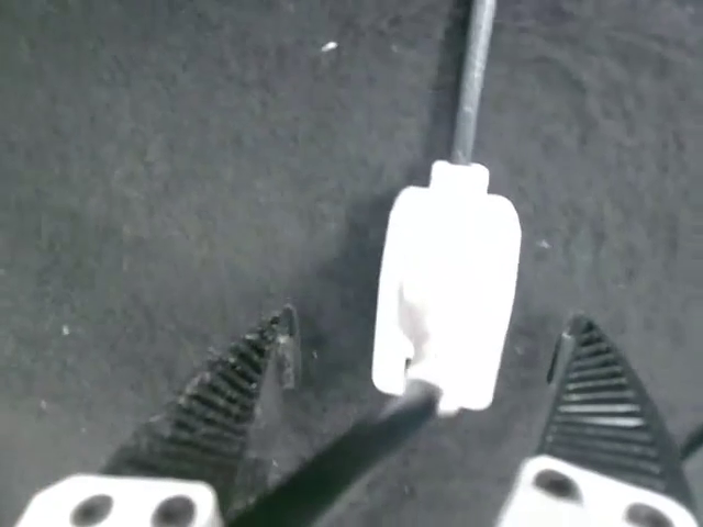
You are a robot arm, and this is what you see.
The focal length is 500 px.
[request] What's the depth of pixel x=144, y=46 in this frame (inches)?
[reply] 4.2 in.
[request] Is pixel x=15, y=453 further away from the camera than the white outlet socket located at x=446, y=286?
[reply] Yep.
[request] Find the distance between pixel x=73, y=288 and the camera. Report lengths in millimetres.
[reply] 135 mm.
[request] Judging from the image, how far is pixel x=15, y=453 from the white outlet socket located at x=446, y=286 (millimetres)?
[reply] 151 mm.
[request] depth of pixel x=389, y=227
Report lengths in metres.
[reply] 0.121 m.
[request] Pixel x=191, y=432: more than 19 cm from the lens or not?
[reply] Nope.
